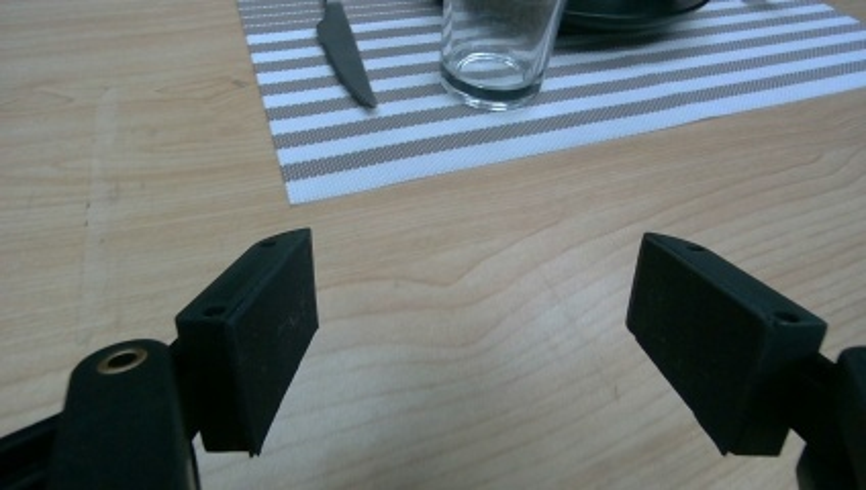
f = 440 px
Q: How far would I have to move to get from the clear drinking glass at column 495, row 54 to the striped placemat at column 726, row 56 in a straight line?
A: Approx. 18.8 cm.
